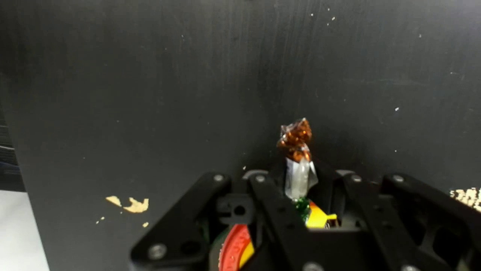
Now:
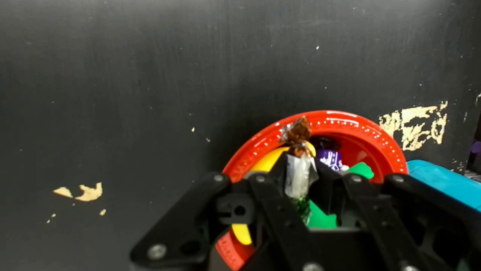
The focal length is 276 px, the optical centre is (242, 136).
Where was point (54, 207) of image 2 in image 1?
[104, 211]
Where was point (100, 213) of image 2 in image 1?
[143, 225]
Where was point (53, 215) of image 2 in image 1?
[102, 218]
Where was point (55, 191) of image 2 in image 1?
[107, 198]
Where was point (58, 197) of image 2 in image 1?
[108, 203]
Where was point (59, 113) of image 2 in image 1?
[121, 132]
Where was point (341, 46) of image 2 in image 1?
[424, 111]
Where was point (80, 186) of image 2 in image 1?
[130, 198]
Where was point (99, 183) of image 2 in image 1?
[146, 199]
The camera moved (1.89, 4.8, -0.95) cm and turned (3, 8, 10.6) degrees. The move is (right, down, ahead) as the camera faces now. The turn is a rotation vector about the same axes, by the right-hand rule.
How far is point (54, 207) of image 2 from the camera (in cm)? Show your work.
Same point in image 1: (104, 211)
Lens distortion: small
With the camera's turn undone = (104, 211) rotated by (-3, -8, -10.6) degrees = (69, 264)
Parallax in y = 264 − 207 = 57 px
Pixels from centre = 264 − 136 = 128 px
Depth = (focal length × move down − pixels from centre × move ahead) ÷ parallax = (276 × 4.8 − 128 × (-0.95)) ÷ 57 = (1324.8 − (-121.6)) ÷ 57 = 1446.4 ÷ 57 = 25.4 cm
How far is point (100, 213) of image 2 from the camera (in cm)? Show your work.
Same point in image 1: (143, 225)
Lens distortion: small
With the camera's turn undone = (143, 225) rotated by (-3, -8, -10.6) degrees = (116, 269)
Parallax in y = 269 − 213 = 56 px
Pixels from centre = 269 − 136 = 133 px
Depth = (focal length × move down − pixels from centre × move ahead) ÷ parallax = (276 × 4.8 − 133 × (-0.95)) ÷ 56 = (1324.8 − (-126.35)) ÷ 56 = 1451.15 ÷ 56 = 25.9 cm
